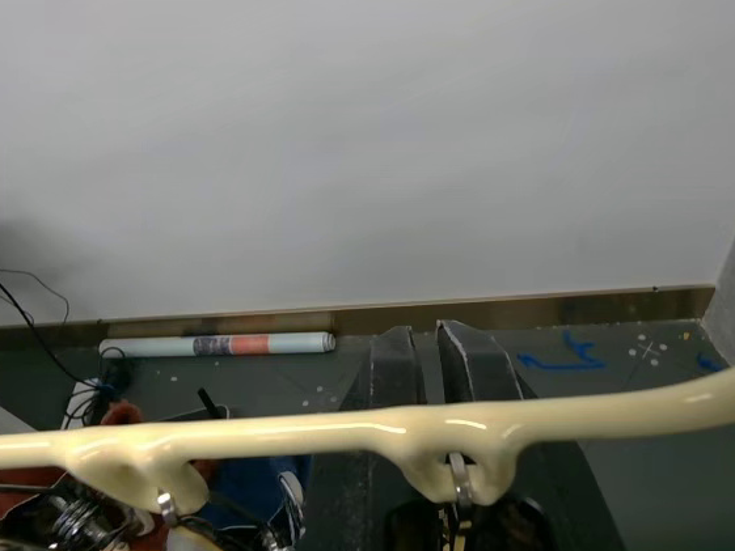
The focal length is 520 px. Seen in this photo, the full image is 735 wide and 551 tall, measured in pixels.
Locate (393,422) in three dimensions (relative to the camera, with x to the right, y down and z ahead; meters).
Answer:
(0.003, 0.017, 0.060)

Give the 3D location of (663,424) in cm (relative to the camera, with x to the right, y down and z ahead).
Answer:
(3.9, 1.9, 6.5)

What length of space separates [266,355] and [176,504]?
3.589ft

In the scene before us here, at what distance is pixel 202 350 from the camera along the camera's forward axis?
1134 millimetres

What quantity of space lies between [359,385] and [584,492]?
33 mm

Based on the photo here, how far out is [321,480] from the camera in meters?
0.060

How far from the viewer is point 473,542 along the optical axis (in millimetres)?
63

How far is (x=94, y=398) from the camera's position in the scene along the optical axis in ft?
3.539

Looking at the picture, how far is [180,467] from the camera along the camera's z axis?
0.210 feet

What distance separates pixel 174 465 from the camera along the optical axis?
0.207 ft

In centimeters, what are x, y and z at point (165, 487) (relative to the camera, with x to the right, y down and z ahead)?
(-2.6, 2.7, 6.5)

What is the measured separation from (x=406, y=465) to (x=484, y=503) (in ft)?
0.036

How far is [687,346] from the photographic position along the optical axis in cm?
98.7

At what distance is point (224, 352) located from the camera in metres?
1.133

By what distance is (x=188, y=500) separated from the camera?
0.223ft
